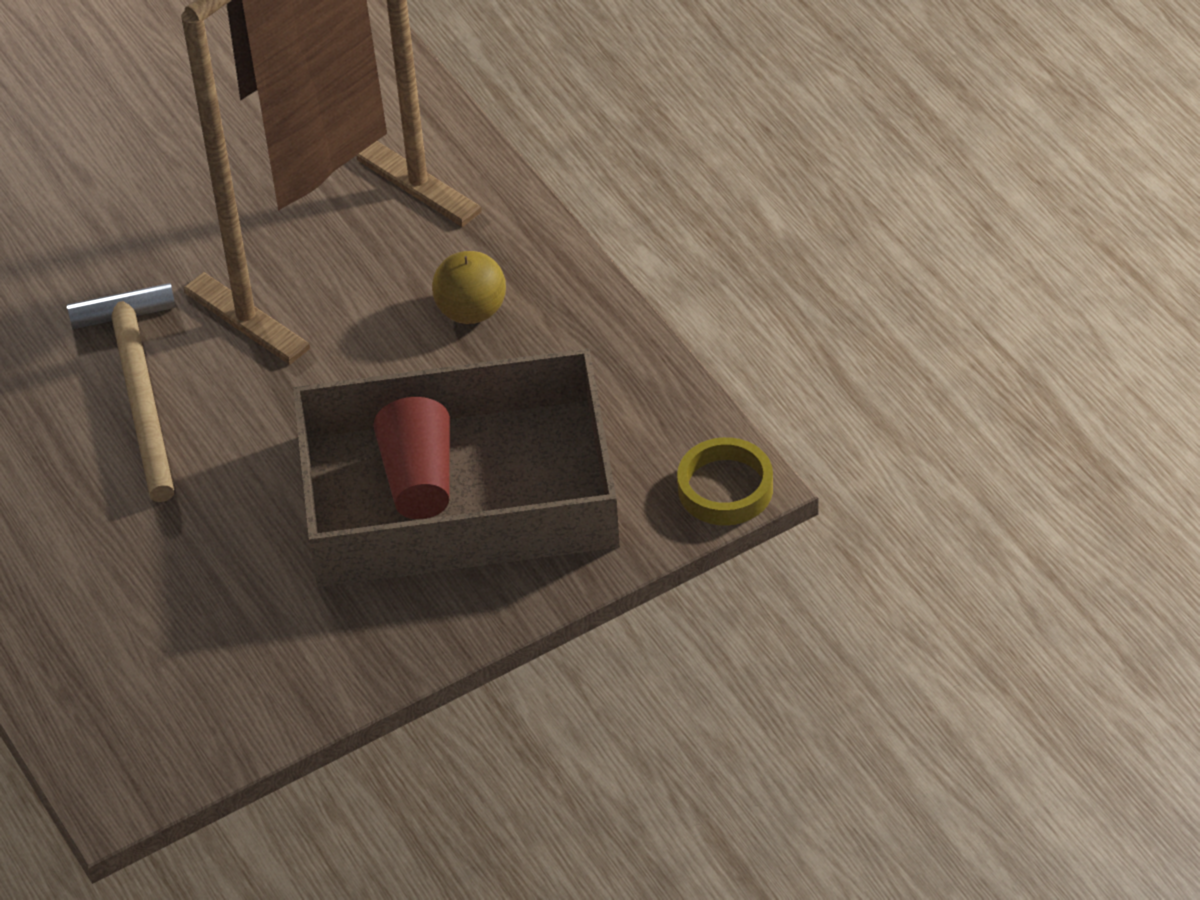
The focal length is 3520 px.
### Which of these is closer to the viewer: the hammer @ (135, 371) or pixel (676, 139)?
the hammer @ (135, 371)

### Which of these is closer to the viewer: pixel (165, 861) or the cup @ (416, 455)?
the cup @ (416, 455)

### Which of these is closer to the viewer: pixel (1058, 372) or pixel (442, 450)?
pixel (442, 450)

### How far is pixel (109, 640) from where the picture was taken? Round it.
3.4 m

